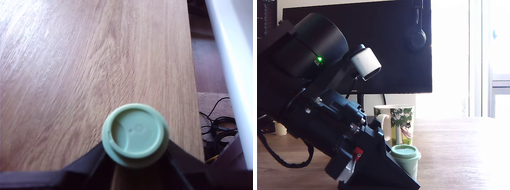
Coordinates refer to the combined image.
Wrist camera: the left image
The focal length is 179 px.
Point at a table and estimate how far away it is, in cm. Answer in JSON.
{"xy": [78, 79], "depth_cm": 16.9}
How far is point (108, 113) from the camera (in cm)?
14.8
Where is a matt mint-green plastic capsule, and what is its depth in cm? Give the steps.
Position in the image: (135, 134)
Opposite edges: (134, 103), (134, 168)
Size in the image = 168 − 103 = 65 px
Physical size ≈ 3.1 cm
Depth = focal length × physical size ÷ size in the image = 179 × 3.1 ÷ 65 = 8.5 cm
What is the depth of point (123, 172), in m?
0.122
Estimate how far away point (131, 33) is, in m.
0.200
